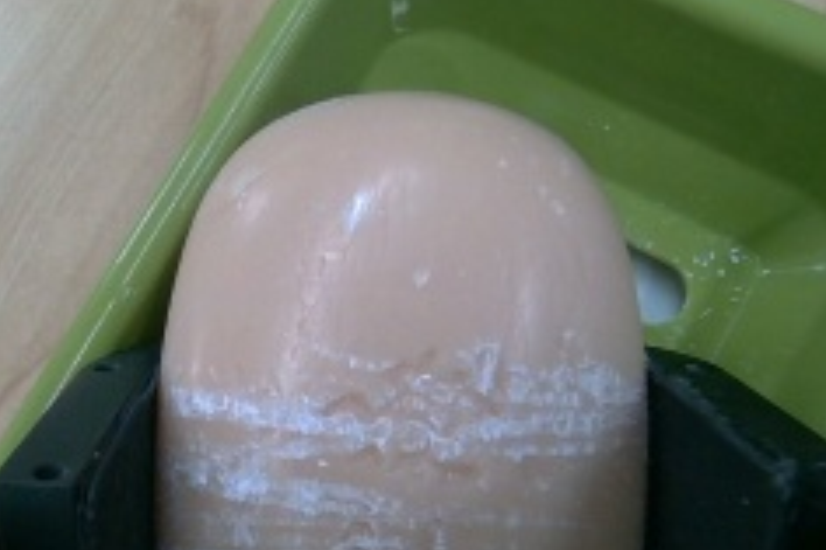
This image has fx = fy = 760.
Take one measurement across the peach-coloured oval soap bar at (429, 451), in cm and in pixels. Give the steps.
Physical size ~ 5.0 cm
Opposite edges: (159, 451), (642, 451)
Size in the image = 642 - 159 = 483 px
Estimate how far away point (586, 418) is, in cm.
7.4
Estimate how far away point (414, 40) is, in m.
0.122
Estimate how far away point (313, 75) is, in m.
0.107
